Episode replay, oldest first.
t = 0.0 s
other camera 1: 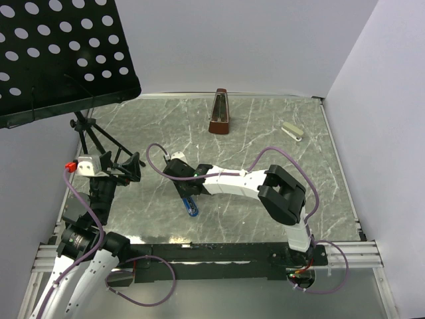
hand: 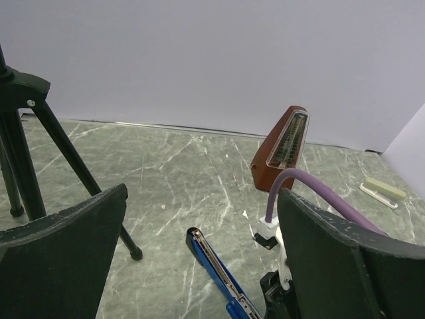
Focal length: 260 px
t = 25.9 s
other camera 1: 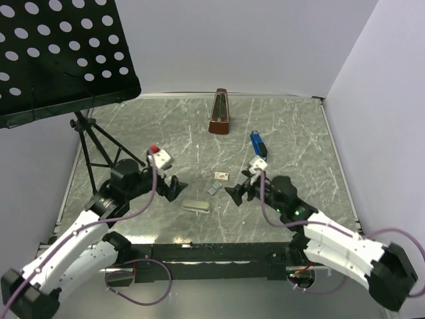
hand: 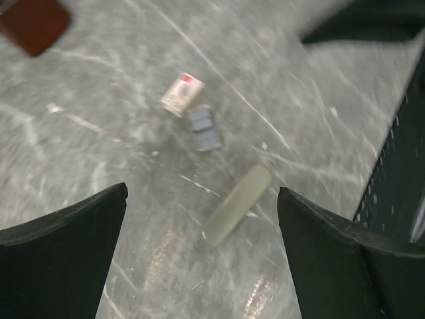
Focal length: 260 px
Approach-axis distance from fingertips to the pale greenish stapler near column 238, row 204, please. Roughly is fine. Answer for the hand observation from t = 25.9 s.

Something like 7 centimeters.

